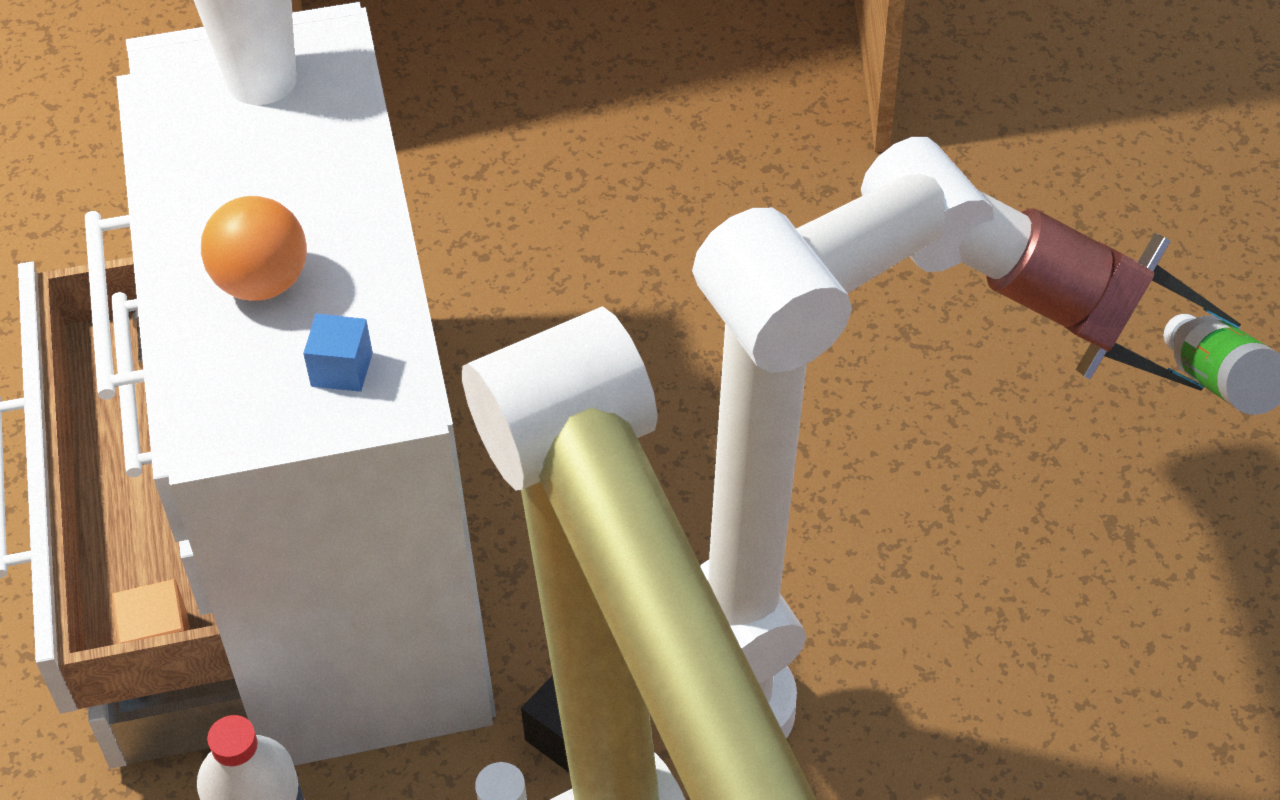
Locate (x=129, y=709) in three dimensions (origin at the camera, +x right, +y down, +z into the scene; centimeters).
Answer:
(-37.4, 22.7, 151.9)

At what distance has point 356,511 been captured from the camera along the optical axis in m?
1.303

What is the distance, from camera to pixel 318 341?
1.269 metres

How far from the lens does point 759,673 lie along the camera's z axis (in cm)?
143.4

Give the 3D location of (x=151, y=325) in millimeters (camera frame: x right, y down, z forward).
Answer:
(-316, -48, 1343)

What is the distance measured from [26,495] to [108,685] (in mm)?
309

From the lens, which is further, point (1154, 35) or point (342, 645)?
point (1154, 35)

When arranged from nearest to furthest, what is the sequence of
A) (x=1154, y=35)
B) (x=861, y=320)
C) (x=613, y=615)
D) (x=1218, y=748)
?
(x=613, y=615), (x=1218, y=748), (x=861, y=320), (x=1154, y=35)

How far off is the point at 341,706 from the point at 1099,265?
0.617 m

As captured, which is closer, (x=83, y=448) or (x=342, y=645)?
(x=342, y=645)

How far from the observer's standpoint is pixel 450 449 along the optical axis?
1.276 metres

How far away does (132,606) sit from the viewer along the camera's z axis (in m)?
1.438

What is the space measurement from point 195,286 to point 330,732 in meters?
0.355

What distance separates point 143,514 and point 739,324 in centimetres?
58.6

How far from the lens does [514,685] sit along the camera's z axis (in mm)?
1560

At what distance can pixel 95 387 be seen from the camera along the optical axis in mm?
1620

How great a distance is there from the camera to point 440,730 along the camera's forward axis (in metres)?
1.529

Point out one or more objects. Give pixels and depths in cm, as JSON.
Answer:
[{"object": "ball", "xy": [253, 248], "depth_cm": 128.5}, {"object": "bottle", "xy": [1226, 361], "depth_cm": 144.8}]
